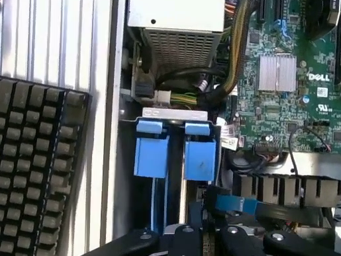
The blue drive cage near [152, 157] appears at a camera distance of 17.9 cm.
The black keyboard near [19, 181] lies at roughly 31.1 cm from the camera.
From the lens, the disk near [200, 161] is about 17.8 cm away.
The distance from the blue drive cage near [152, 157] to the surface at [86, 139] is 18.7 cm.
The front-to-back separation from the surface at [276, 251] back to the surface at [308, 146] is 21.8 cm.
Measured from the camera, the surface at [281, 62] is 30.4 cm away.
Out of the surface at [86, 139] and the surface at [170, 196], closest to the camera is the surface at [170, 196].
